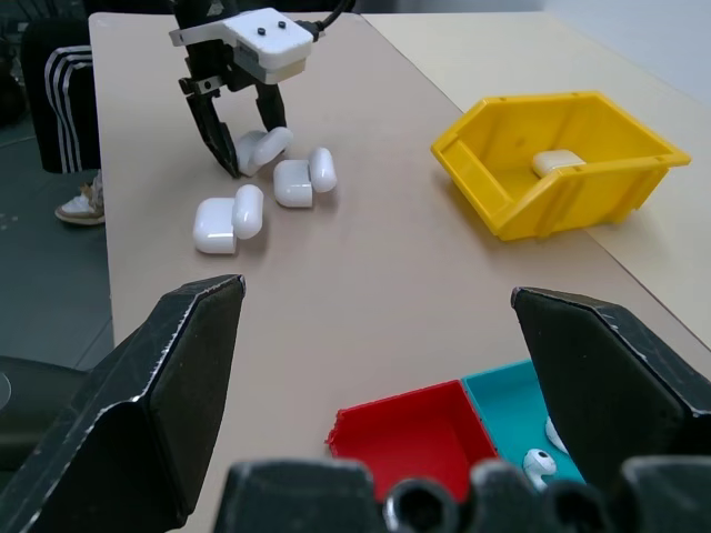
Please report the distance between the lens and the surface at [338, 302].
A) 30.8 cm B) 15.1 cm
A)
Of the surface at [362, 317] and the surface at [443, 78], which lies nearer to the camera?
A) the surface at [362, 317] B) the surface at [443, 78]
A)
Depth to the surface at [278, 23], please.
A) 43.2 cm B) 30.8 cm
B)
Who's closer to the camera, the surface at [536, 339] or the surface at [627, 381]?
A) the surface at [627, 381] B) the surface at [536, 339]
A)
Work out how far the surface at [457, 327] is from the camera's viewpoint.
A) 30.4 cm B) 54.5 cm C) 97.8 cm
A)
Length of the straight line joining the surface at [536, 339] and the surface at [443, 78]?
A) 20.2 cm B) 96.3 cm C) 57.3 cm D) 34.1 cm
C)
